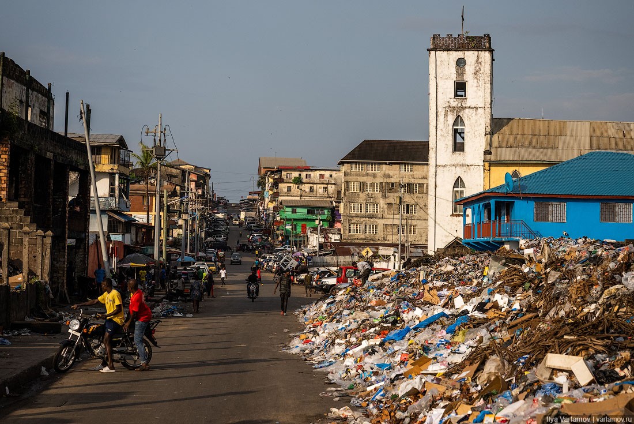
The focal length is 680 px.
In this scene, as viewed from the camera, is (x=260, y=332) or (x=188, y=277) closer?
(x=260, y=332)

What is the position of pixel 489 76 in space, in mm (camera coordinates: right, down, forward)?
(15479, -12146, 60906)

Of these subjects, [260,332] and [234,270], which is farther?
[234,270]

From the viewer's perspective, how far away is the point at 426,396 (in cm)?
912

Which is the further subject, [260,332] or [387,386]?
[260,332]

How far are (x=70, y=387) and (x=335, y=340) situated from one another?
6844 mm

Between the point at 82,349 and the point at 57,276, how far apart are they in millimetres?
14353

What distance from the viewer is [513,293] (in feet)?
44.7

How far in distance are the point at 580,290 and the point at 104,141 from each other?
52.9m

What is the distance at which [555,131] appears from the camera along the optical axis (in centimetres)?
6281

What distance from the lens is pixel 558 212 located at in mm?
42281

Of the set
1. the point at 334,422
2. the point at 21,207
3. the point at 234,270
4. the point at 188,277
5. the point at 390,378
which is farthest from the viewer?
the point at 234,270

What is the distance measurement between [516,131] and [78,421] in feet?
193

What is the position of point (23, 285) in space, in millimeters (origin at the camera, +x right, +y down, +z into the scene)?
(-8742, 2179, 20219)

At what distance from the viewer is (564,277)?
12484 mm

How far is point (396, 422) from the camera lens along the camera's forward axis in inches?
349

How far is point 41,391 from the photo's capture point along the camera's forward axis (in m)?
11.2

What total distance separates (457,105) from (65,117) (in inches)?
1449

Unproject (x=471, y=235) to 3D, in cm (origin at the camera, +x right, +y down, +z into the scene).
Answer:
(1060, 162, 4669)

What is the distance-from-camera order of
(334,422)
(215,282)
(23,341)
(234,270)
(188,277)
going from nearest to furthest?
1. (334,422)
2. (23,341)
3. (188,277)
4. (215,282)
5. (234,270)

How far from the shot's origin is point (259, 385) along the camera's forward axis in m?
12.0

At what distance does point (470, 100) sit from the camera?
202 ft

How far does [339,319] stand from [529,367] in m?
11.9
